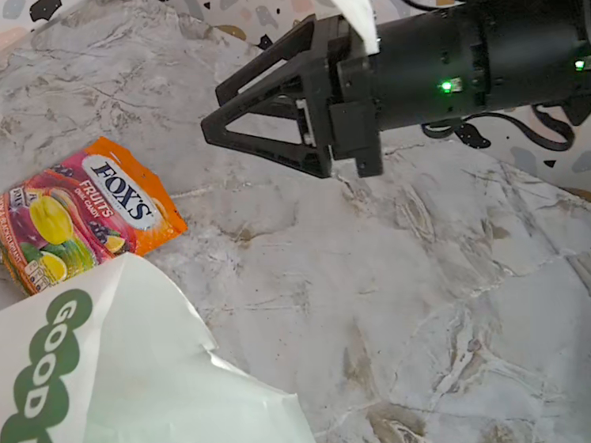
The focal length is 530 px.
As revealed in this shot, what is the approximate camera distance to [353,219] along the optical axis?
22.14 inches

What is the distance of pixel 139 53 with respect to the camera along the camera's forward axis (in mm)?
649

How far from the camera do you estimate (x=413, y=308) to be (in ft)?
1.698

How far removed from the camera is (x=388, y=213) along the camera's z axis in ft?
1.903

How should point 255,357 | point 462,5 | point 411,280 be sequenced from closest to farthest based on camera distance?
point 462,5, point 255,357, point 411,280

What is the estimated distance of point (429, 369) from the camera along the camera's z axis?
48.5 cm

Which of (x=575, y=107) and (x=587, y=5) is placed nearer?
(x=587, y=5)

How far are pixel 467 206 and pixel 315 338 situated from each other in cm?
24.3

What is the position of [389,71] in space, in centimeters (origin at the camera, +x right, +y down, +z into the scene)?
(4.7, -7.5, 29.4)

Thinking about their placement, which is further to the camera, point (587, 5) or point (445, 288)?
point (445, 288)

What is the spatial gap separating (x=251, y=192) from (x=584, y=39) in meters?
0.331

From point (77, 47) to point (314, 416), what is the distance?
0.497 meters

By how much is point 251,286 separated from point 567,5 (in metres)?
0.308

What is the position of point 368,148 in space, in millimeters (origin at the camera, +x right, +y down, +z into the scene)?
(35, -37, 294)

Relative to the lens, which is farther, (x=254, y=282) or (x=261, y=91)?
(x=254, y=282)

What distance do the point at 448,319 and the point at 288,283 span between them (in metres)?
0.146

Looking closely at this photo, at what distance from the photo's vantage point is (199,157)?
1.852 feet

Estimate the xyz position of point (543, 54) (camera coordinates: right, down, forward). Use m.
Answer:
(0.116, -0.077, 0.283)

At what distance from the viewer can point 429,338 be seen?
0.504m

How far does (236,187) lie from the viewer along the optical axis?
1.812 feet

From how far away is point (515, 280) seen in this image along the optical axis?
1.864 ft

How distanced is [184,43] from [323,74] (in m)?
0.457

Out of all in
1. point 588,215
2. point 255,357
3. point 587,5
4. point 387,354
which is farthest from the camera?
point 588,215
